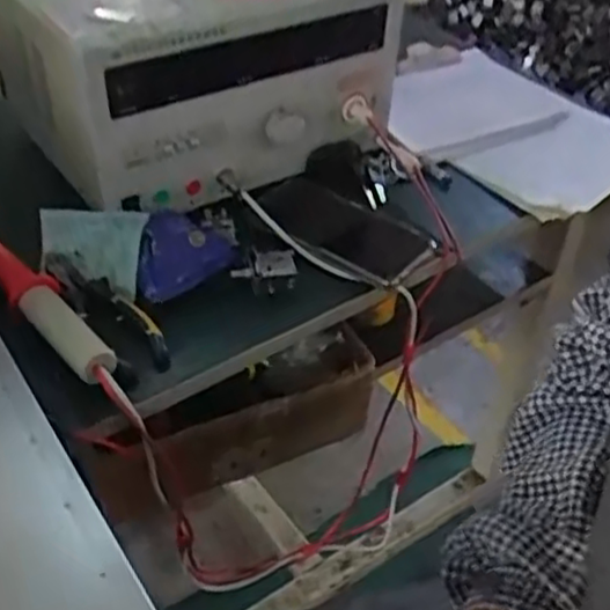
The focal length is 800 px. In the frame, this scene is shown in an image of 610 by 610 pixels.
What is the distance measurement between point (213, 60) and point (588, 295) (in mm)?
381

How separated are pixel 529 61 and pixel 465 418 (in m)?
1.033

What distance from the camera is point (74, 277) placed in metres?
0.666

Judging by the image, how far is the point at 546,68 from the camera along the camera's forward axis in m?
2.021

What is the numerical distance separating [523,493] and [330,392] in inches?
14.12

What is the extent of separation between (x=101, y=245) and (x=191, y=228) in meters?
0.080

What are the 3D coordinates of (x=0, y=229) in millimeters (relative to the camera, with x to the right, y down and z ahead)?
(-374, -92, 985)

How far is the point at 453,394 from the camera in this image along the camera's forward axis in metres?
1.541

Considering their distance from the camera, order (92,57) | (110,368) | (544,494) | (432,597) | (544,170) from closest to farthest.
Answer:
1. (544,494)
2. (432,597)
3. (110,368)
4. (92,57)
5. (544,170)

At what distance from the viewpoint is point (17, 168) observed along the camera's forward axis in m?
0.860

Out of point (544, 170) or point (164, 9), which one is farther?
point (544, 170)

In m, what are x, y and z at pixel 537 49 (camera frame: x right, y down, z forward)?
(0.586, -0.644, 2.056)

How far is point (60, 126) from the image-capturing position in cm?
73.6

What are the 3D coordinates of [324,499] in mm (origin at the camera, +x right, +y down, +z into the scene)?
(36, 358, 1468)

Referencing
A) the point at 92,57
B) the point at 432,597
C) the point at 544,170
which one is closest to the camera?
the point at 432,597

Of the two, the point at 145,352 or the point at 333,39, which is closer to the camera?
the point at 145,352

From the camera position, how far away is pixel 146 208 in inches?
27.75

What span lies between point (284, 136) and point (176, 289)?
18.3 centimetres

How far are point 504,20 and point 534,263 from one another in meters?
1.356

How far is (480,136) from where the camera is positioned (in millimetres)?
883

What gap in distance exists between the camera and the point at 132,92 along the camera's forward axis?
0.646 meters

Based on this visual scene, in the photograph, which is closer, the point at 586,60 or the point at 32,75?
the point at 32,75

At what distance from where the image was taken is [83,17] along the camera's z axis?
2.150 feet
